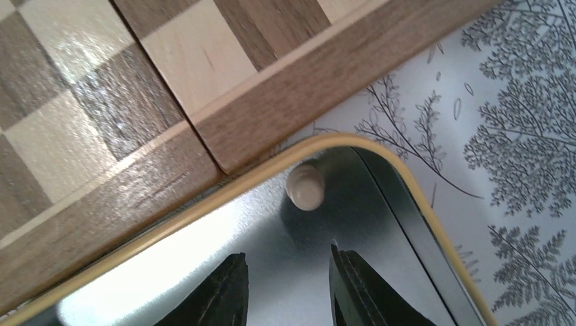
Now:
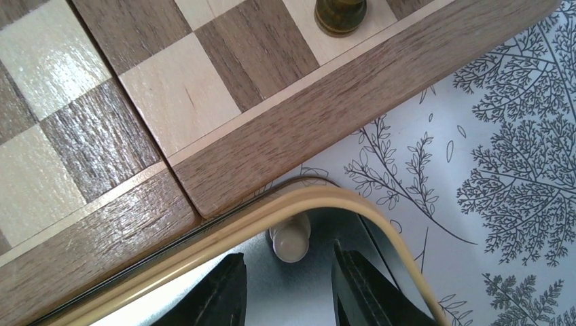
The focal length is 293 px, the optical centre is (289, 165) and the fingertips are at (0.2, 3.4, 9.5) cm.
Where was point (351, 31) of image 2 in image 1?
out of view
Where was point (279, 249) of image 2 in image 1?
[296, 198]
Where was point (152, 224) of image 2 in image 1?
[178, 179]
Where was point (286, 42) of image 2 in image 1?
[298, 2]
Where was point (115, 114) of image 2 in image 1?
[139, 77]
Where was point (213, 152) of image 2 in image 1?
[232, 110]
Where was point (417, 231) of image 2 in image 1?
[425, 186]
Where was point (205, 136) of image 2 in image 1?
[224, 95]
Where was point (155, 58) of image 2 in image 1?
[174, 21]
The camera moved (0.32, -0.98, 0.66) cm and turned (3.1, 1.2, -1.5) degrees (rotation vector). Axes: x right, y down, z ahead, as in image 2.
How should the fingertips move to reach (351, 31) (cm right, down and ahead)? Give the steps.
Match in image 1: out of view, so can't triangulate
Estimated depth ≈ 9.2 cm
Right of the camera = (x - centre x) · depth / focal length = (351 - 289) · 9.2 / 293 = 1.9 cm
Down from the camera = (y - centre y) · depth / focal length = (31 - 165) · 9.2 / 293 = -4.2 cm
Offset = (right, down, depth) - fingertips = (1.9, -4.2, 9.2) - (0.2, 3.4, 9.5) = (1.7, -7.6, -0.3) cm
Is that point where the fingertips would close? no
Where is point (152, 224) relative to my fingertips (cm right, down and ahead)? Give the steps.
Match in image 1: (178, 179)
Lens distortion: small
Corrected for the turn = (178, 179) rotated by (-3.1, -1.2, 1.5) degrees = (170, 192)
Disparity in y = 192 - 224 = -32 px
Pixels from centre = 192 - 165 = 27 px
Depth = (focal length · move down - pixels from centre · move ahead) / disparity = (293 · (-0.98) - 27 · 0.66) / (-32) = (-287.14 - 17.82) / (-32) = -304.96 / (-32) = 9.5 cm
Right of the camera = (x - centre x) · depth / focal length = (152 - 289) · 9.5 / 293 = -4.4 cm
Down from the camera = (y - centre y) · depth / focal length = (224 - 165) · 9.5 / 293 = 1.9 cm
Offset = (right, down, depth) - fingertips = (-4.4, 1.9, 9.5) - (0.2, 3.4, 9.5) = (-4.6, -1.5, 0.0) cm
Is that point where the fingertips would close? maybe
